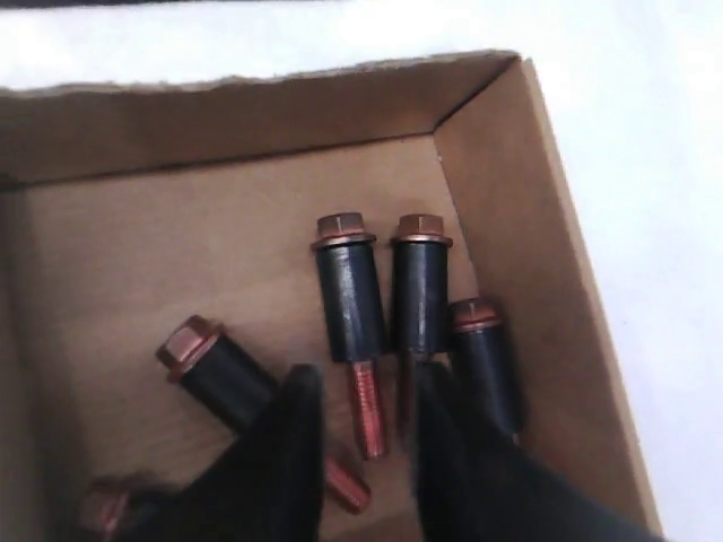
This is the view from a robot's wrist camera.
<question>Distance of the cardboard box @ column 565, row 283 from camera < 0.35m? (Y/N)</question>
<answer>Y</answer>
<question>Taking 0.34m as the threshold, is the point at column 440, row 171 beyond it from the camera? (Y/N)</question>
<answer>N</answer>
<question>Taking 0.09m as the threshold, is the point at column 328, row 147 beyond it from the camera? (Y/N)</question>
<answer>Y</answer>
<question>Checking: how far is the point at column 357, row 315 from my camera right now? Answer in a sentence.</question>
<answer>From the viewpoint of this photo, the point at column 357, row 315 is 0.168m away.</answer>
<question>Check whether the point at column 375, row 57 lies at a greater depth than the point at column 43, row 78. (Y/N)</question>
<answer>Y</answer>
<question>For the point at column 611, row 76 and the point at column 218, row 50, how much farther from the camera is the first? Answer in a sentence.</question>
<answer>In this image, the point at column 611, row 76 is behind the point at column 218, row 50 by roughly 0.054m.</answer>
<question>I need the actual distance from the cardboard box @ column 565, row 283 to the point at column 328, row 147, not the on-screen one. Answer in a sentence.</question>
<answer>Going straight from the cardboard box @ column 565, row 283 to the point at column 328, row 147 covers 0.086m.</answer>
